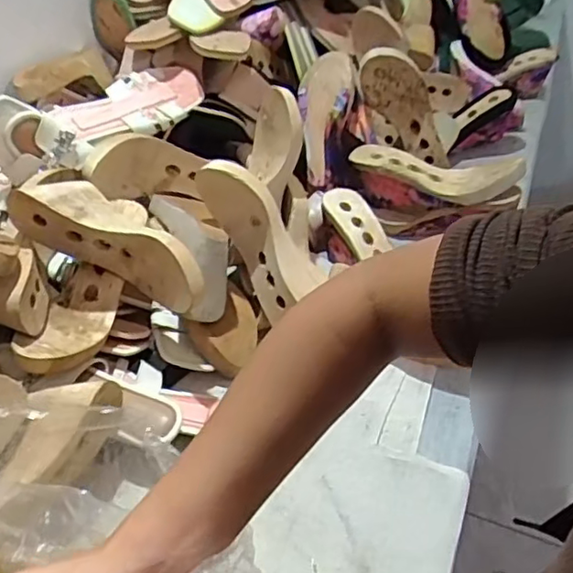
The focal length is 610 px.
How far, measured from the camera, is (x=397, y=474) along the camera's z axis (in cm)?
61.6

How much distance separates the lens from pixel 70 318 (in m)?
0.671

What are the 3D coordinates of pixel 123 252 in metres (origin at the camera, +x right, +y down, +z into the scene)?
(-0.177, -0.037, 0.666)

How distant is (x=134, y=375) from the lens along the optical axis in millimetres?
689

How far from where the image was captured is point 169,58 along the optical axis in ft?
2.891

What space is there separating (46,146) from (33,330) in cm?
24.0

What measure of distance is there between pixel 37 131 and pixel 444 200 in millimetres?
521

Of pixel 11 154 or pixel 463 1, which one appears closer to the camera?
pixel 11 154

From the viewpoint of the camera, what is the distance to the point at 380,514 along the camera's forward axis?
588 millimetres

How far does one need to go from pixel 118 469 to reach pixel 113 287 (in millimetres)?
196

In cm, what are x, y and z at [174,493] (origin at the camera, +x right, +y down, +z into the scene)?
(-6.2, 11.4, 33.8)

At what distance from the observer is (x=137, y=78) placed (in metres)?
0.842

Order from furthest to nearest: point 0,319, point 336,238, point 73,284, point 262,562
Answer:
point 336,238, point 73,284, point 0,319, point 262,562

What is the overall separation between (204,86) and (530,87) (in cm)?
62.7

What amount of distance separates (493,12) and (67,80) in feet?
2.516

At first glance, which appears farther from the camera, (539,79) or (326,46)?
(539,79)

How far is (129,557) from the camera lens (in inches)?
12.67

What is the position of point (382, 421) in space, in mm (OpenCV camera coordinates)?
(103, 145, 661)

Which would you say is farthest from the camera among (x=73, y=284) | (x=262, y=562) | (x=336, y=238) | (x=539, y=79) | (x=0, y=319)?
(x=539, y=79)

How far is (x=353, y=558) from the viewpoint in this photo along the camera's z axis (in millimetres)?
559

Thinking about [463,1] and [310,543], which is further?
[463,1]

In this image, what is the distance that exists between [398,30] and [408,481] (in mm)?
762

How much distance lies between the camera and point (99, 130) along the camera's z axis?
796mm
